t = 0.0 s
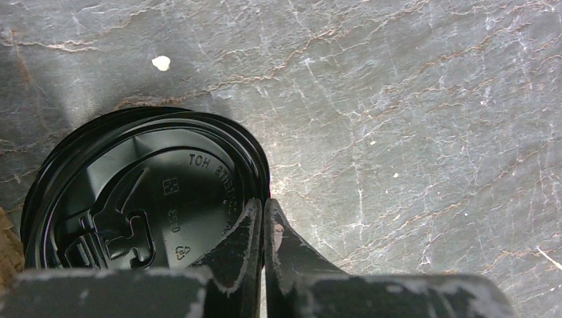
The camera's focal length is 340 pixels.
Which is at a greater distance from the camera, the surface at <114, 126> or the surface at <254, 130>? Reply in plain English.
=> The surface at <254, 130> is the farther one.
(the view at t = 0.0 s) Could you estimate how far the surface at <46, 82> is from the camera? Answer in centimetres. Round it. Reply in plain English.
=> About 14cm.
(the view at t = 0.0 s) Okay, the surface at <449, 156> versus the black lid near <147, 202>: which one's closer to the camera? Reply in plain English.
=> Should be the black lid near <147, 202>.
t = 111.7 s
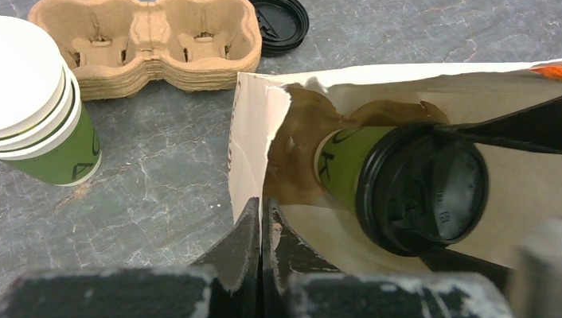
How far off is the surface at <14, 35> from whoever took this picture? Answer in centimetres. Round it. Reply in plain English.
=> It's roughly 22cm from the lens.
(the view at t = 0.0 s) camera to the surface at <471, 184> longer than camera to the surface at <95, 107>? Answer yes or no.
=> Yes
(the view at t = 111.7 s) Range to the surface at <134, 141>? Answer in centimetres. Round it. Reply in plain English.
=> The surface at <134, 141> sits about 36cm away.
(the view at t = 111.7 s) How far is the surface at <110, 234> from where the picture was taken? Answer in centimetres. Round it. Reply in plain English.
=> Roughly 32cm from the viewpoint.
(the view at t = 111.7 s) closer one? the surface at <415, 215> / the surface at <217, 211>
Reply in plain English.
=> That would be the surface at <415, 215>.
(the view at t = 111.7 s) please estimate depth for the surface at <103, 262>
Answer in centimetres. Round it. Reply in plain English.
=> Approximately 31cm.
